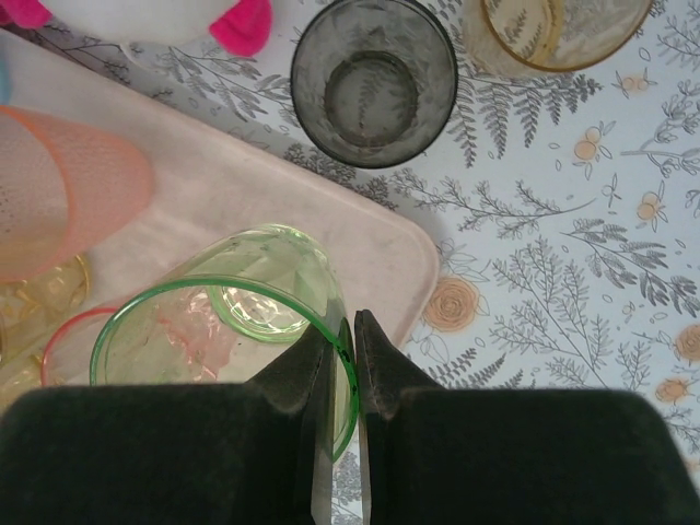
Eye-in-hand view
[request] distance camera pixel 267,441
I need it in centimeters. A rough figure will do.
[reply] About 5 centimeters.
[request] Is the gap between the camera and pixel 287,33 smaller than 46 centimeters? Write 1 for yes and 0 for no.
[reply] 1
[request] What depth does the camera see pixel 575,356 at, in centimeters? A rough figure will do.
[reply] About 30 centimeters.
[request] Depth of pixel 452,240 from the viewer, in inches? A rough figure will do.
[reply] About 11 inches.
